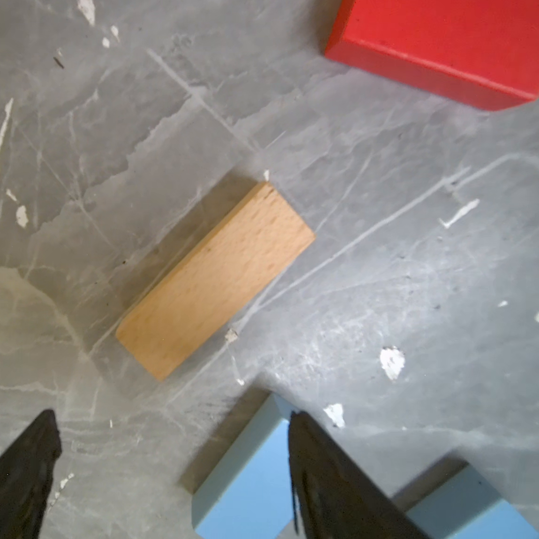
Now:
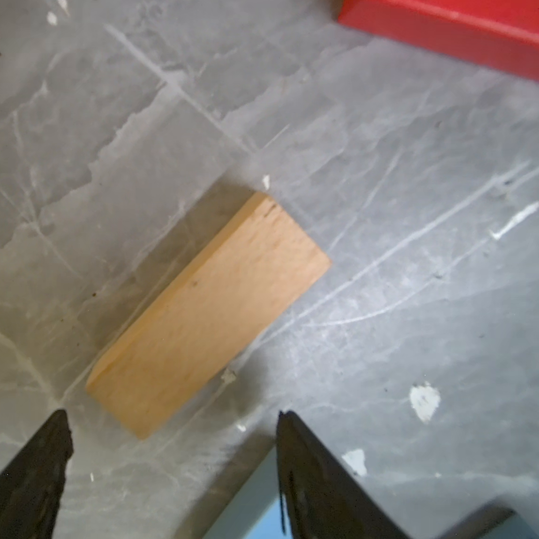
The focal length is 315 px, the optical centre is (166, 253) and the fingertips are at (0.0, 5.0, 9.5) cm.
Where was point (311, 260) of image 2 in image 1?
[300, 234]
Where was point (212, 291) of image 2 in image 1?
[222, 256]
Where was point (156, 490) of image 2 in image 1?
[165, 437]
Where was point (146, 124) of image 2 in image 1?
[174, 126]
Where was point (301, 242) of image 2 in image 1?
[292, 219]
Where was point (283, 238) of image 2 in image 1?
[278, 215]
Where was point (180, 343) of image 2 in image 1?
[195, 298]
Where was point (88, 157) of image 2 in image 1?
[127, 150]
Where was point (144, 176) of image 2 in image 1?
[170, 167]
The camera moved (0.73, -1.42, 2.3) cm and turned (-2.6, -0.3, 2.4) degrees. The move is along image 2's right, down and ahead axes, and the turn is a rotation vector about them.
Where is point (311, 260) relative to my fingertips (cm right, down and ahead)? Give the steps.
In image 1: (300, 234)
Lens distortion: small
Without the rotation = (300, 234) rotated by (2.6, 0.3, -2.4) degrees = (301, 214)
Disparity in y = 214 - 260 = -46 px
Pixels from centre = 214 - 253 = -39 px
Depth = (focal length * move down - pixels from centre * move ahead) / disparity = (315 * (-1.42) - (-39) * 2.3) / (-46) = (-447.3 - (-89.7)) / (-46) = -357.6 / (-46) = 7.8 cm
Right of the camera = (x - centre x) * depth / focal length = (311 - 166) * 7.8 / 315 = 3.6 cm
Down from the camera = (y - centre y) * depth / focal length = (260 - 253) * 7.8 / 315 = 0.2 cm
Offset = (right, down, depth) - fingertips = (3.6, 0.2, 7.8) - (0.0, 5.0, 9.5) = (3.6, -4.8, -1.7) cm
Between the fingers? no
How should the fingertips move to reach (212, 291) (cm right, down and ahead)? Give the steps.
In image 1: (222, 256)
Lens distortion: small
Without the rotation = (222, 256) rotated by (2.6, 0.3, -2.4) degrees = (224, 239)
Disparity in y = 239 - 291 = -52 px
Pixels from centre = 239 - 253 = -14 px
Depth = (focal length * move down - pixels from centre * move ahead) / disparity = (315 * (-1.42) - (-14) * 2.3) / (-52) = (-447.3 - (-32.2)) / (-52) = -415.1 / (-52) = 8.0 cm
Right of the camera = (x - centre x) * depth / focal length = (212 - 166) * 8.0 / 315 = 1.2 cm
Down from the camera = (y - centre y) * depth / focal length = (291 - 253) * 8.0 / 315 = 1.0 cm
Offset = (right, down, depth) - fingertips = (1.2, 1.0, 8.0) - (0.0, 5.0, 9.5) = (1.2, -4.0, -1.5) cm
Between the fingers? no
